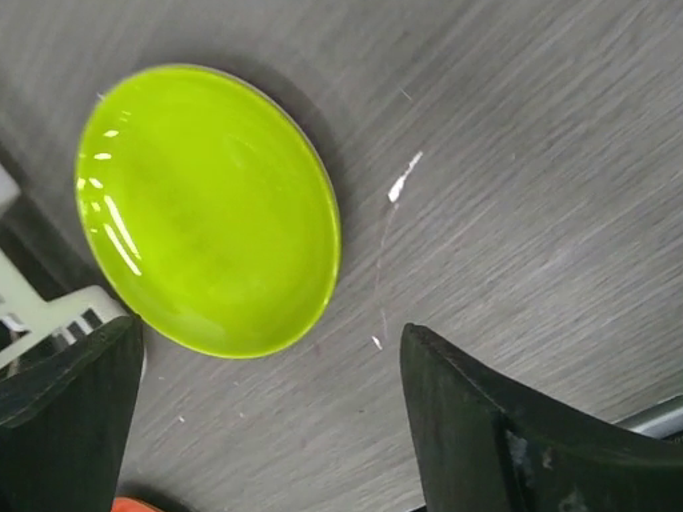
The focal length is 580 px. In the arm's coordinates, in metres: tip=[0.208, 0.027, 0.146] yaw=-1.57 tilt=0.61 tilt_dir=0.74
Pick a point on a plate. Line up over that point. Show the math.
Plate: pixel (203, 186)
Going straight down, the gripper lands at: (402, 187)
Gap right in the picture ≈ -0.099 m
Gap up in the picture ≈ -0.010 m
Picture right, in the arm's axes = (cos(yaw), sin(yaw)) = (cos(-1.57), sin(-1.57)) = (0.001, -1.000)
Picture up, in the arm's axes = (-sin(yaw), cos(yaw)) = (1.000, 0.001)
Move = gap right * picture right + gap up * picture up = -0.099 * (0.001, -1.000) + (-0.010) * (1.000, 0.001) = (-0.010, 0.099) m
Goal = tip + move = (0.208, 0.027) + (-0.010, 0.099) = (0.198, 0.126) m
Distance to move = sqrt((-0.010)^2 + 0.099^2) = 0.100 m
Already lined up (within 0.02 m)? 0.100 >= 0.02, so no
